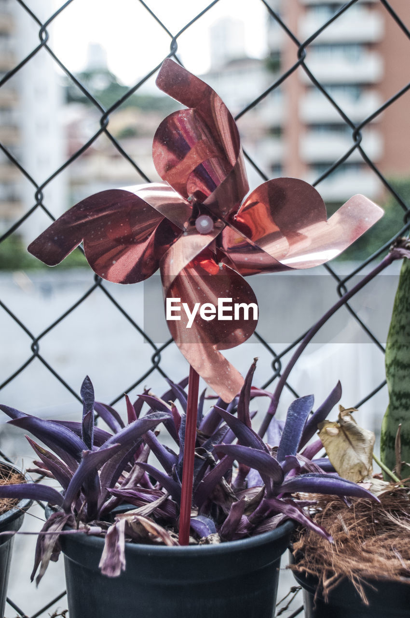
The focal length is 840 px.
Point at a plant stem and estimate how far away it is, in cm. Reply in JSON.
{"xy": [318, 325], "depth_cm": 65.1}
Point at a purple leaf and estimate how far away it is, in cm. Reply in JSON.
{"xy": [323, 485], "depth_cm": 57.8}
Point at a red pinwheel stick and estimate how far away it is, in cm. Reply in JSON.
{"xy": [188, 458], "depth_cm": 58.0}
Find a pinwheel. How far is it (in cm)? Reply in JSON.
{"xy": [204, 227], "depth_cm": 55.0}
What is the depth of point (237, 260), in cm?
56.0
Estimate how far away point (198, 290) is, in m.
0.558
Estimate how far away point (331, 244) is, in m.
0.571
